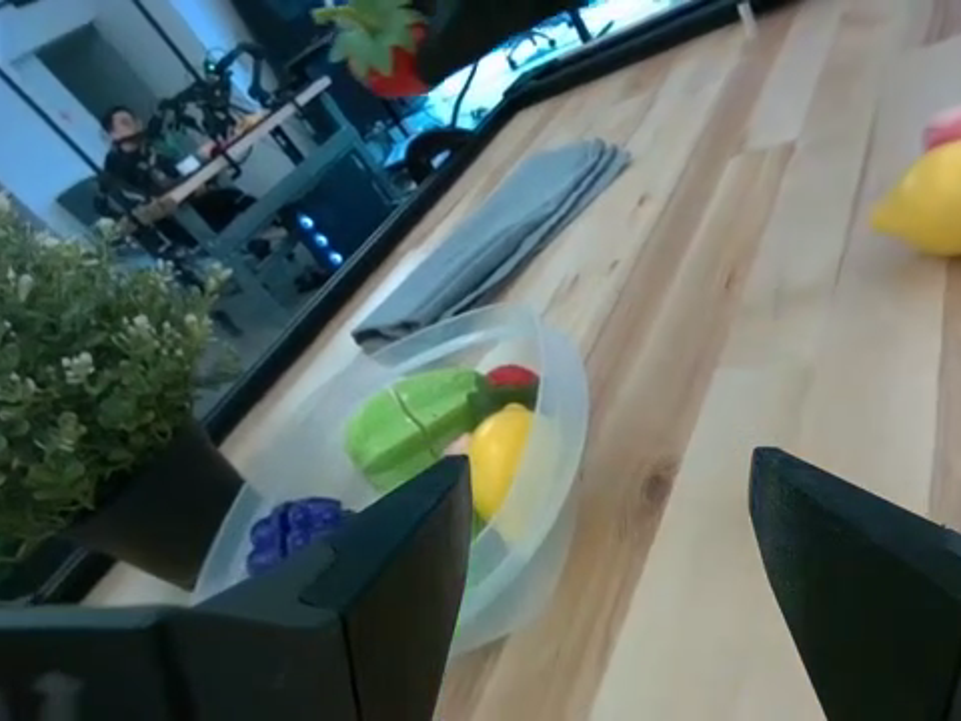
(1) What's the sideways correction so the jaws line up with the yellow lemon near (955, 207)?
(A) right 148mm
(B) left 148mm
Solution: A
(2) If we only count the gripper's forward direction, how far is the yellow lemon near (955, 207) from the fingertips?
(A) 459mm
(B) 227mm
(C) 160mm
(D) 323mm
Solution: C
